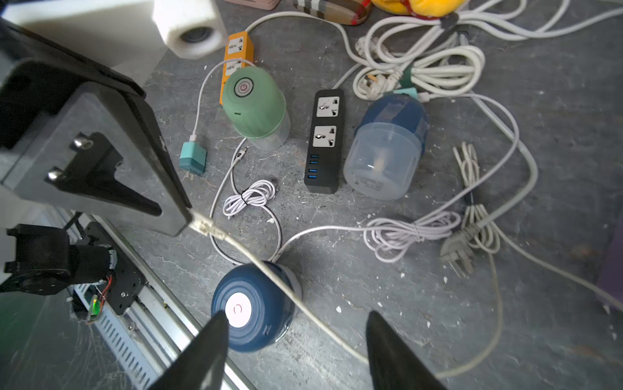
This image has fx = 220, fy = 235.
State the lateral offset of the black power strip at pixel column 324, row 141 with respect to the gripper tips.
3.5 cm to the right.
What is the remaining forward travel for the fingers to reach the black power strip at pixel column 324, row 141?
27.6 cm.
